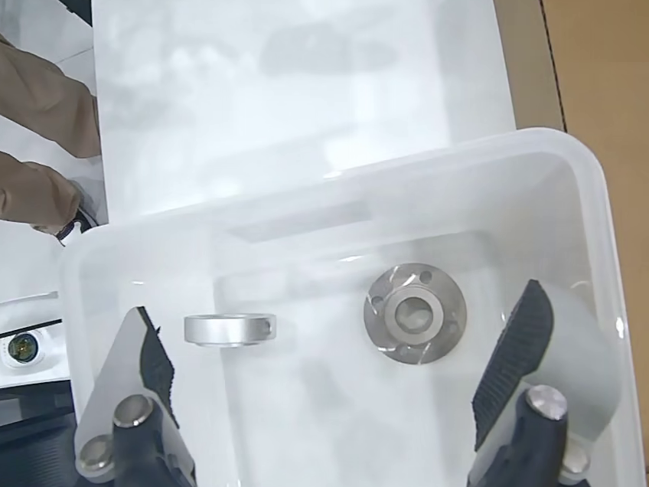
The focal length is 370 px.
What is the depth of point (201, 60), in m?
0.238
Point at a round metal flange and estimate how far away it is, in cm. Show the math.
Position in the image: (415, 313)
Endpoints: (363, 313), (466, 313)
Size in pixels = 466 - 363 = 103 px
True size ~ 5.7 cm
Depth = focal length * true size / size in pixels = 370 * 5.7 / 103 = 20.5 cm
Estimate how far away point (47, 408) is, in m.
0.600
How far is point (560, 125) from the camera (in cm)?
14.1
